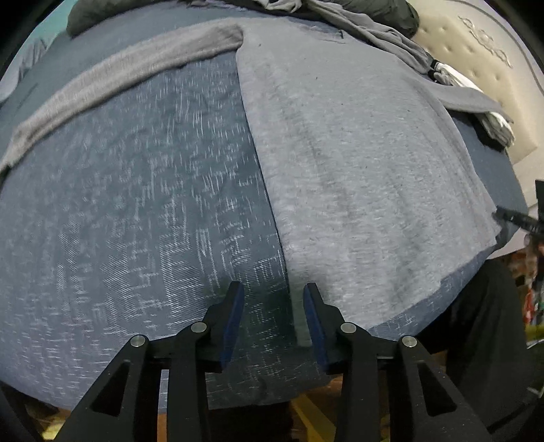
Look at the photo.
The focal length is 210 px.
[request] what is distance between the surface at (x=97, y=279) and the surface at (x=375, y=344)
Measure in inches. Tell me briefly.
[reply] The surface at (x=97, y=279) and the surface at (x=375, y=344) sit about 7.8 in from each other.
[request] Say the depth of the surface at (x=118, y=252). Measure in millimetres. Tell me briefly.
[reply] The surface at (x=118, y=252) has a depth from the camera of 139 mm.
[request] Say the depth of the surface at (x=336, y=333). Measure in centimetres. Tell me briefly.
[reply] In this image, the depth of the surface at (x=336, y=333) is roughly 7.5 cm.
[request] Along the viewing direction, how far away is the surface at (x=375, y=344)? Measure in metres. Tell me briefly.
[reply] From the lens, the surface at (x=375, y=344) is about 0.065 m away.
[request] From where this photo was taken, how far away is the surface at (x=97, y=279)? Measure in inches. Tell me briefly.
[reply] From the lens, the surface at (x=97, y=279) is about 5.0 in away.
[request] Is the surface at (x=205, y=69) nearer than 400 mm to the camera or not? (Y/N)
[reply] Y.
